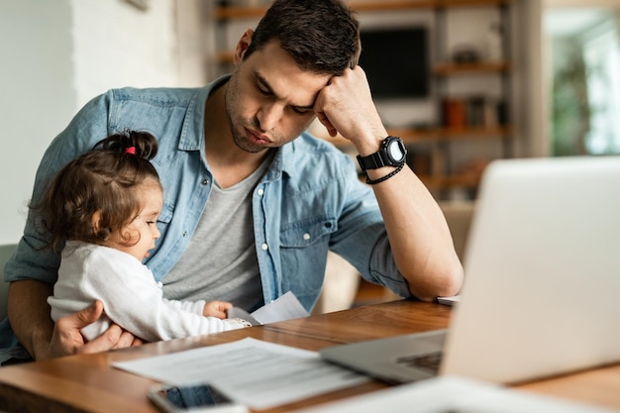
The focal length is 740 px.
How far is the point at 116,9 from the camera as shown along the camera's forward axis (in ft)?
11.9

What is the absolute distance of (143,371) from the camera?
0.82m

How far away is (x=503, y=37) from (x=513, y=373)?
260 inches

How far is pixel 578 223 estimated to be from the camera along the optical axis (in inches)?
27.4

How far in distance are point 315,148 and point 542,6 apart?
5283 mm

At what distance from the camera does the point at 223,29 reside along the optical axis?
7.04 metres

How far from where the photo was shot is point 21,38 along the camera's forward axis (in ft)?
8.05

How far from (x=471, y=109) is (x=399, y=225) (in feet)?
18.3

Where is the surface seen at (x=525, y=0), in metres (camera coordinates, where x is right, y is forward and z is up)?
(1.94, 6.68, 1.85)

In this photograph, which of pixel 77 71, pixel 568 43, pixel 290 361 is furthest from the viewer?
pixel 568 43

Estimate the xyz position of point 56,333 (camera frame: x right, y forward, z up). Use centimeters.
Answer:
(-40, 117, -20)

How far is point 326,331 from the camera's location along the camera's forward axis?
41.4 inches

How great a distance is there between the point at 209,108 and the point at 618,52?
7959 millimetres

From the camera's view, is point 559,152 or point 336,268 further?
point 559,152

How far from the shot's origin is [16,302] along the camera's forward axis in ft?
4.57

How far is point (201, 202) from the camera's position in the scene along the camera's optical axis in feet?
5.09

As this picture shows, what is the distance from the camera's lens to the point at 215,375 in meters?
0.79

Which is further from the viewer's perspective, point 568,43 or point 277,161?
point 568,43

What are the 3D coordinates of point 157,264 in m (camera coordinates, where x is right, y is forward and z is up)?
(-0.31, 1.50, -0.12)

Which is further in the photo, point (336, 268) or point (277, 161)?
point (336, 268)

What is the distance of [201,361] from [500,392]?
1.32ft

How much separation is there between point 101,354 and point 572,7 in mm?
7343

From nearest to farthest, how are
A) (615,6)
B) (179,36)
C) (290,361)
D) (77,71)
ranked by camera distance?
(290,361)
(77,71)
(179,36)
(615,6)
